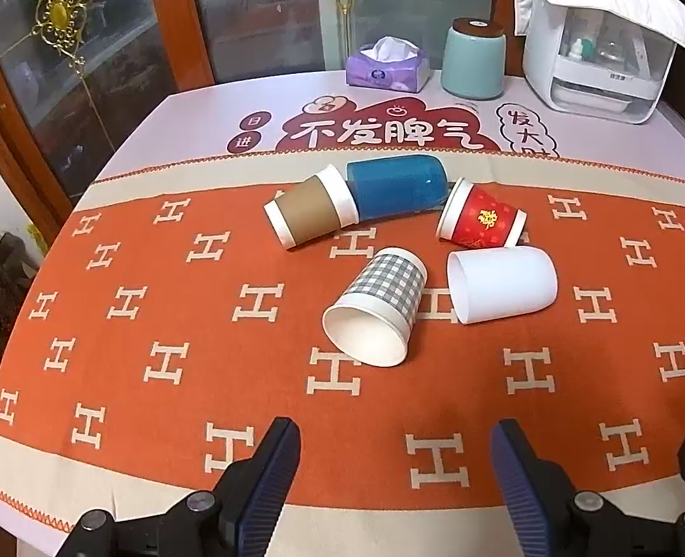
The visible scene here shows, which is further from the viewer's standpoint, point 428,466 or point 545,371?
point 545,371

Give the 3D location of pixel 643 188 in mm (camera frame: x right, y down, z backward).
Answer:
(461, -157, -468)

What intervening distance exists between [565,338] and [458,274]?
4.99 inches

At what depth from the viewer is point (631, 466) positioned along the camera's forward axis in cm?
25.0

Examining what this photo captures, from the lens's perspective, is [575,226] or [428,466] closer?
[428,466]

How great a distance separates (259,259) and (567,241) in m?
0.36

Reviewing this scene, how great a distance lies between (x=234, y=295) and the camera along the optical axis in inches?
16.52

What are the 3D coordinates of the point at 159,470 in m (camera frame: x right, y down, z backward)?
(-0.179, 0.172, -0.307)

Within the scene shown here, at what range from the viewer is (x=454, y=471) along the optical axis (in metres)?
0.28

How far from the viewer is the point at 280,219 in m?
0.41

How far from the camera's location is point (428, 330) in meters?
0.36

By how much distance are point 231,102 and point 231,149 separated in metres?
0.20

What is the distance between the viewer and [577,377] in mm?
313

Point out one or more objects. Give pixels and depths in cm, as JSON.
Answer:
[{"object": "white cup", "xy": [503, 285], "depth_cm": 32.7}, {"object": "checkered cup", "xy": [379, 310], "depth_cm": 30.4}]

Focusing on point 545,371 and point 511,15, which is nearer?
point 545,371

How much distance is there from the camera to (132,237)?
1.669ft

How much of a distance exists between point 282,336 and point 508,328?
0.729 ft

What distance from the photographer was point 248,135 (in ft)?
2.06
